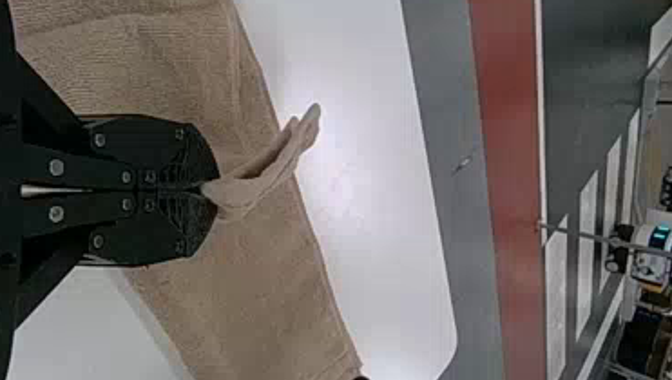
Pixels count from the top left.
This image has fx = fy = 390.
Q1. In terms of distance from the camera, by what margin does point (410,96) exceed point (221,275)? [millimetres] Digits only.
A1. 151

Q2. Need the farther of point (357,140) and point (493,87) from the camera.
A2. point (493,87)

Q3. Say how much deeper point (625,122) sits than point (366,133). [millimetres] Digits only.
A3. 4470

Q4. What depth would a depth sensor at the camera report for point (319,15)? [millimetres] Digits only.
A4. 394

